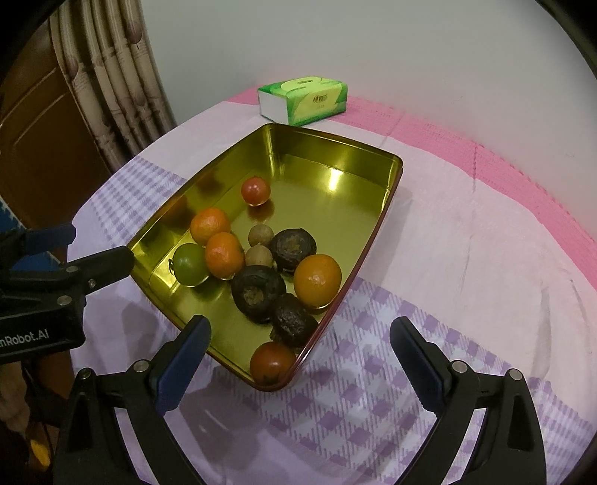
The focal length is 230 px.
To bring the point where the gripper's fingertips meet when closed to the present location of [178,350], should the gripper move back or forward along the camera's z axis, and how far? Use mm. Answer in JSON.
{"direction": "back", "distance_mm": 56}

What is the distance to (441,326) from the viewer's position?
15.7 cm

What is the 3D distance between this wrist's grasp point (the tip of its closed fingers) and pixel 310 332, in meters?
0.01

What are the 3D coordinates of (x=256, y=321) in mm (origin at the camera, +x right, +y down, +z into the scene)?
(-33, 51, 167)

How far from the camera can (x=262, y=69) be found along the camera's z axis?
475mm

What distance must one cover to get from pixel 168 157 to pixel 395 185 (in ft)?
1.17

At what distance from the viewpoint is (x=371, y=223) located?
0.711 ft

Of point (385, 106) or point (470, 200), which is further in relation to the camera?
point (385, 106)

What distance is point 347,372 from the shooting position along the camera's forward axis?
14.6 centimetres

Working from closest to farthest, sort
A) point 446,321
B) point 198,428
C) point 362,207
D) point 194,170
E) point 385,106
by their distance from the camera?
point 198,428
point 446,321
point 362,207
point 194,170
point 385,106

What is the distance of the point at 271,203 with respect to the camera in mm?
238

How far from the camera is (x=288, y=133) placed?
0.827ft

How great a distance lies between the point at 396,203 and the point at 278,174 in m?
0.14

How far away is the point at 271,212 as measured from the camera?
0.23 m

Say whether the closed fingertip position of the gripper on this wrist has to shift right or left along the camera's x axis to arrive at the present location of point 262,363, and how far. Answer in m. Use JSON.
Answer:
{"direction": "left", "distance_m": 0.024}

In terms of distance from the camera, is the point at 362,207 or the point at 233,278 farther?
the point at 362,207

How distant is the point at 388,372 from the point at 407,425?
47mm

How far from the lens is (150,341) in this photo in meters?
0.16

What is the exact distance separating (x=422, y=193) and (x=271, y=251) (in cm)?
19.0

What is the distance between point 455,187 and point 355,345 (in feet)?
0.80

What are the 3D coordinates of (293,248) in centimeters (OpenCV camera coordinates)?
(-0.5, -0.4, 18.2)

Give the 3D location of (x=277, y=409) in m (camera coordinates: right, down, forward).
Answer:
(-0.015, 0.109, 0.134)

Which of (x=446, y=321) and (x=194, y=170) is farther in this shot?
(x=194, y=170)

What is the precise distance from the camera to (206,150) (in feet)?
1.04

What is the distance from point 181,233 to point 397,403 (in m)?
0.25

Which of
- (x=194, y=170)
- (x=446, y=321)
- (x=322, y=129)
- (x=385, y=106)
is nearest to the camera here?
(x=446, y=321)

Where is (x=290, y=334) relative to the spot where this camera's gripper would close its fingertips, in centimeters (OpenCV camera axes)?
(-0.6, 1.2, 0.1)
